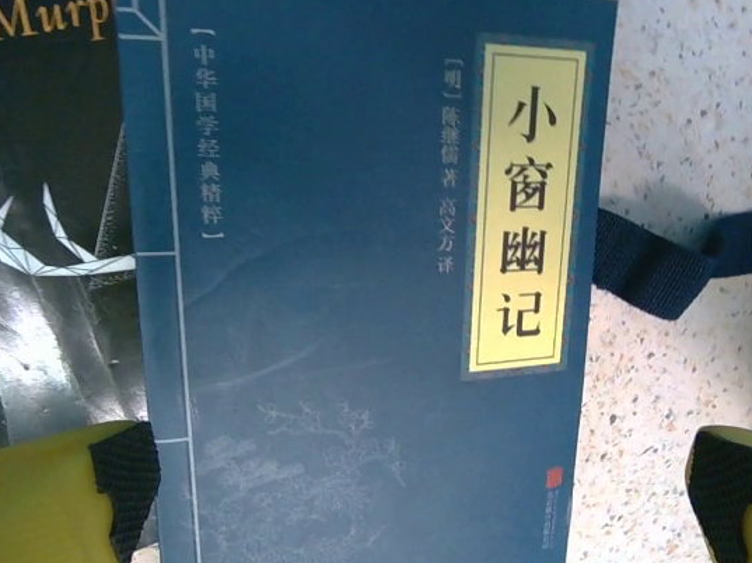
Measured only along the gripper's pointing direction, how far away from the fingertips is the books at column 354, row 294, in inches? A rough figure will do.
About 2 in.
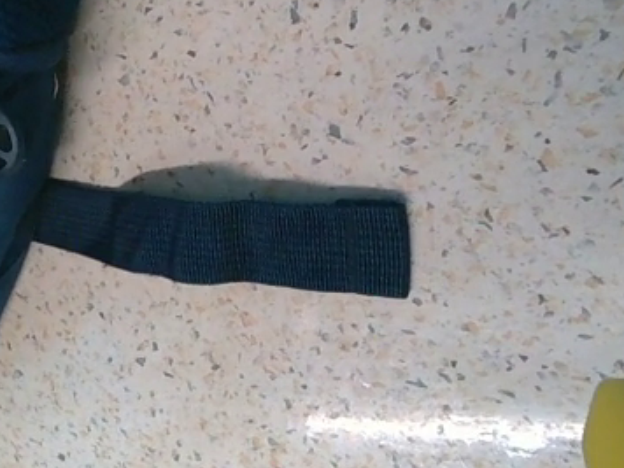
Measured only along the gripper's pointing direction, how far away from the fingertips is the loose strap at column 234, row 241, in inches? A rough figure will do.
About 4 in.
